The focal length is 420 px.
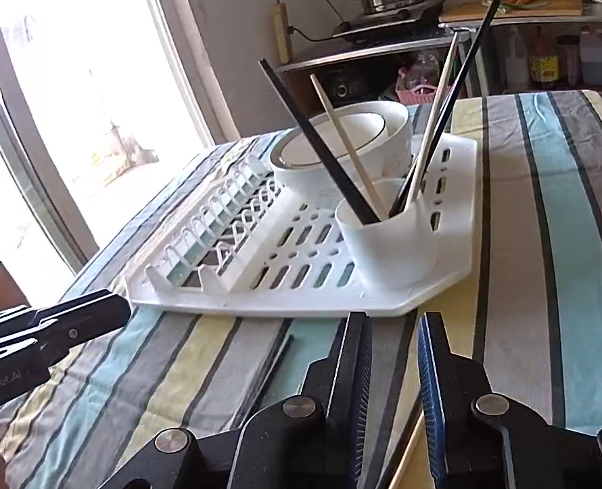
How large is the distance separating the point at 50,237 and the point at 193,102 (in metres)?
0.664

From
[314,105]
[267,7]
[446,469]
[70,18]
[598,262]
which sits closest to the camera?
[446,469]

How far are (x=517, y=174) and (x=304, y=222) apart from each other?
0.769ft

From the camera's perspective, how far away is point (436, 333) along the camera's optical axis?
0.104 m

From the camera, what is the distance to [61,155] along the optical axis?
291.2 cm

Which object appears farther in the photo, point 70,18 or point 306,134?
point 70,18

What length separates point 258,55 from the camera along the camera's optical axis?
1409mm

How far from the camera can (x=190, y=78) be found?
1.324m

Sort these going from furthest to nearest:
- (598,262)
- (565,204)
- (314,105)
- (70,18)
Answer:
(70,18)
(314,105)
(565,204)
(598,262)

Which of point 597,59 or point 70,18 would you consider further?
point 70,18

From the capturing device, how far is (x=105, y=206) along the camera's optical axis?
324.3cm

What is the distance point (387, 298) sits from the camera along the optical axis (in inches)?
11.89

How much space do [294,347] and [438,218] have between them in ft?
0.579

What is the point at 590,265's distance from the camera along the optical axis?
261 millimetres

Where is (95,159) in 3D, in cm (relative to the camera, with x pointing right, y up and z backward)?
(-199.2, 75.0, -357.3)

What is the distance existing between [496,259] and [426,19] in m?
1.236

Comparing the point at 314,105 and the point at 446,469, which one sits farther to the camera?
the point at 314,105

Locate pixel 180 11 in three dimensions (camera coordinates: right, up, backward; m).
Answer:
(-0.442, 0.755, -1.199)

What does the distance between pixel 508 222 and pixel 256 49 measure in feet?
4.310

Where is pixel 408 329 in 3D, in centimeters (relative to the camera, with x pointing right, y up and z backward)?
(7.6, -6.2, -29.1)

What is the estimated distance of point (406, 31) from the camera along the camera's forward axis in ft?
3.873

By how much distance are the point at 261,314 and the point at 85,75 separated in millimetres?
3120

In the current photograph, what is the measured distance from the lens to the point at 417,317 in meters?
0.295
